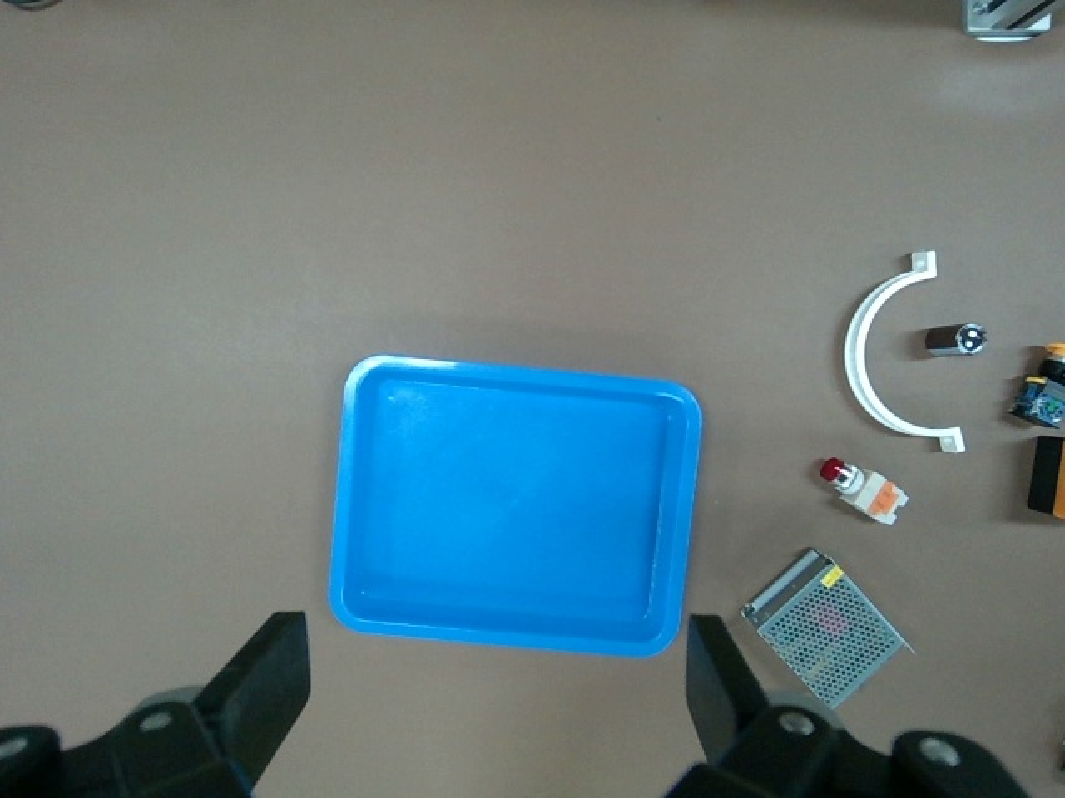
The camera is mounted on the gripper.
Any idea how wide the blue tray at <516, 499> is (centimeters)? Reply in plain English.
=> The estimated width of the blue tray at <516, 499> is 33.1 cm.
